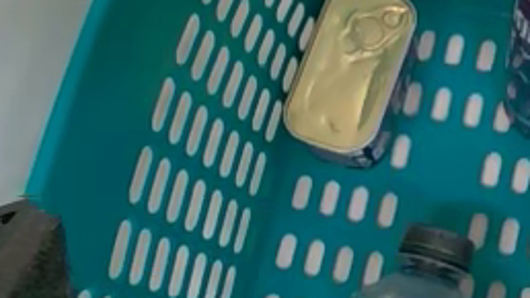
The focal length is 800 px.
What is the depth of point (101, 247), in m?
0.342
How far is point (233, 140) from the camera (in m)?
0.438
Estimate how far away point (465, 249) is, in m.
0.425
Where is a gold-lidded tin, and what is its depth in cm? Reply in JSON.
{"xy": [350, 83], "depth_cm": 46.1}
